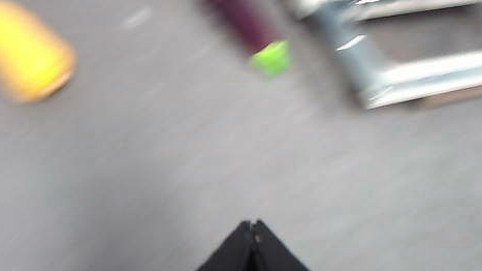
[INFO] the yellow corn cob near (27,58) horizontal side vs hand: left
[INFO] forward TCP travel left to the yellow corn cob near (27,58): 13.1 inches
